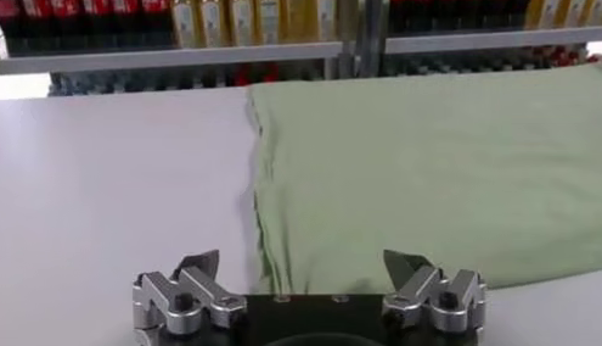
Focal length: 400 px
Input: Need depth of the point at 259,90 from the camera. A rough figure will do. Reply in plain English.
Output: The camera is 52 centimeters from the point at 259,90.
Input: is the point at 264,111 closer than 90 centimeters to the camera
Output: Yes
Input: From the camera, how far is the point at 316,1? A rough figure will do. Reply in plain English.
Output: Close to 101 centimeters.
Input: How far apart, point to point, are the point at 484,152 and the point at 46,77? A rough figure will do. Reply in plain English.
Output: About 166 centimeters apart.
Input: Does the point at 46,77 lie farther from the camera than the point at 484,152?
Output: Yes
